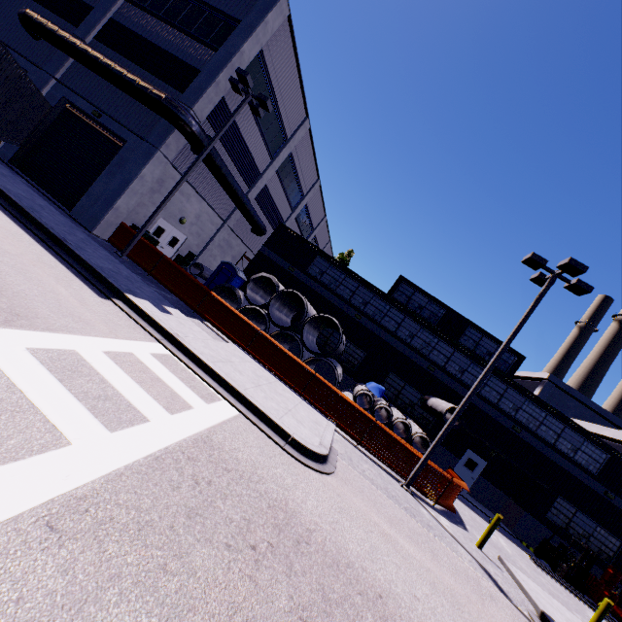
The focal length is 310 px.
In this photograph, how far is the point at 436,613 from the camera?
551 cm

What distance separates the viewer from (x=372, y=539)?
20.9 feet

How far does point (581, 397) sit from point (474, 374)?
90.0 ft

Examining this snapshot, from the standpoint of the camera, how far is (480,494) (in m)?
21.0

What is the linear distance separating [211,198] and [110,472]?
19.4m

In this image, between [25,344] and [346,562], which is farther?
[346,562]

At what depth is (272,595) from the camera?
3.54 m

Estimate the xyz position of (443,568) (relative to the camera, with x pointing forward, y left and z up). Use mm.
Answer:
(7539, -3216, -6232)

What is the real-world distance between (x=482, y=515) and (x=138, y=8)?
33726 mm

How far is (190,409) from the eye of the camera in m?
6.12

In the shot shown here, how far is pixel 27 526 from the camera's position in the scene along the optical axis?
2545 millimetres

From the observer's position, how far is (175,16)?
16391 mm

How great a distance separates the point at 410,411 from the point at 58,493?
20.4m

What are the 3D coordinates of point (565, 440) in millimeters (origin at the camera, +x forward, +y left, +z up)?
(19203, -15693, -8011)

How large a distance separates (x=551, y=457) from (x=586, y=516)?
3664 millimetres

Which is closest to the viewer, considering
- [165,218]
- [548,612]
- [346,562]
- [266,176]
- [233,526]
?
[233,526]

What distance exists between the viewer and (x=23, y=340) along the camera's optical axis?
15.1ft

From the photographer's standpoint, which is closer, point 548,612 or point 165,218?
point 548,612

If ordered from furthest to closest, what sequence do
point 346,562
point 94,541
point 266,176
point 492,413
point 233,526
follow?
point 266,176
point 492,413
point 346,562
point 233,526
point 94,541

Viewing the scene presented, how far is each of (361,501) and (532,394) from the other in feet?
56.9

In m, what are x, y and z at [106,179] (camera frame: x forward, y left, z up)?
(15.16, 9.97, 6.42)

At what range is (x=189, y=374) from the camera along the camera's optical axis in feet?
25.2

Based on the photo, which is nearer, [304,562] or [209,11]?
[304,562]
